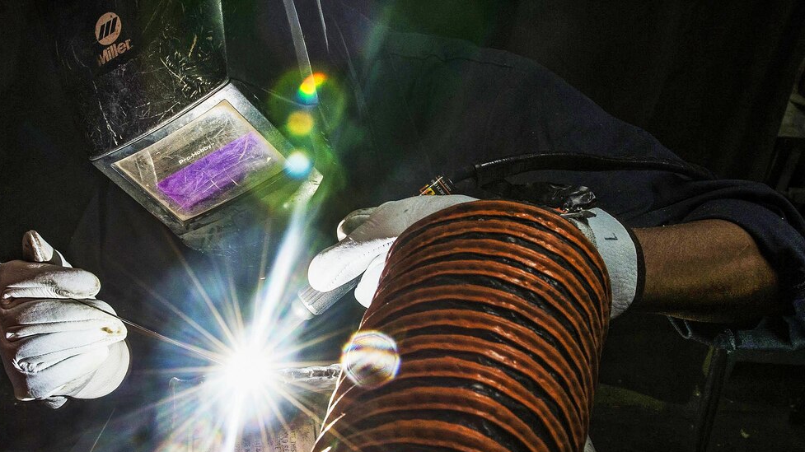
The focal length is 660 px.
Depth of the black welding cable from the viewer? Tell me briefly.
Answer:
22.8 inches from the camera.
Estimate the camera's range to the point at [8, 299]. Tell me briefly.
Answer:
Its depth is about 21.5 inches.
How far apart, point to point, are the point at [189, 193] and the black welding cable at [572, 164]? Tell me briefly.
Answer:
Straight line: 12.9 inches.
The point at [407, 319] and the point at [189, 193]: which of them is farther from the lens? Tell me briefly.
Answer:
The point at [189, 193] is more distant.
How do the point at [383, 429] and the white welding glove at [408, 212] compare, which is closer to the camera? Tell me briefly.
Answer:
The point at [383, 429] is closer.
